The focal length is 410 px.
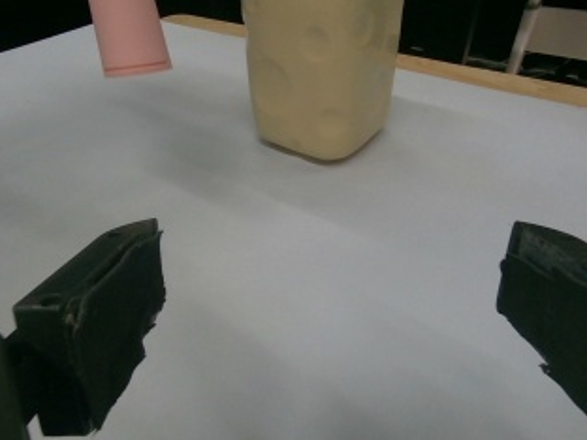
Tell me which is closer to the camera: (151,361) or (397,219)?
(151,361)

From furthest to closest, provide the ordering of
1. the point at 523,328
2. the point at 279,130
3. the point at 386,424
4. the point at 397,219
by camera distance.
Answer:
the point at 279,130 → the point at 397,219 → the point at 386,424 → the point at 523,328

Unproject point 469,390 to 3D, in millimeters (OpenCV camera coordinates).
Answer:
(70, 68, 163)

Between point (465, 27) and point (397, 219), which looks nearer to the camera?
point (397, 219)

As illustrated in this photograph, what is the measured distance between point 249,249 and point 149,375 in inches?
3.24

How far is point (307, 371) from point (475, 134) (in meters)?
0.232

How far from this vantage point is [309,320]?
19.0cm

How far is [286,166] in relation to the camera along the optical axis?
0.287 metres

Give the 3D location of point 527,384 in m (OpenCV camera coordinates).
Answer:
(0.094, 0.066, 0.163)

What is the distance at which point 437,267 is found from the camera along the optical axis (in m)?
0.212

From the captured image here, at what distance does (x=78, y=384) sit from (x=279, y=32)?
22.3cm

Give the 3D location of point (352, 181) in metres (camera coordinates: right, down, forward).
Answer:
(0.039, -0.025, 0.271)

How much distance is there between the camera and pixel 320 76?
240mm

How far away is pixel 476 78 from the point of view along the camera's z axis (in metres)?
0.439

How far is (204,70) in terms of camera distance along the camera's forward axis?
428mm

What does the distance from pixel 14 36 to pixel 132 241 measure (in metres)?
0.752

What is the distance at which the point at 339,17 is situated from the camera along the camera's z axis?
0.218 meters

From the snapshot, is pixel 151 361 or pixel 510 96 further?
pixel 510 96

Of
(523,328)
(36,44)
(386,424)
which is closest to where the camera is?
(523,328)

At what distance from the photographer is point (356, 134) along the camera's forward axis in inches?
10.80

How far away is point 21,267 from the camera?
220 mm

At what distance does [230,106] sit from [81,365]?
32.4cm

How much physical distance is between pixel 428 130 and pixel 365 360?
208 millimetres
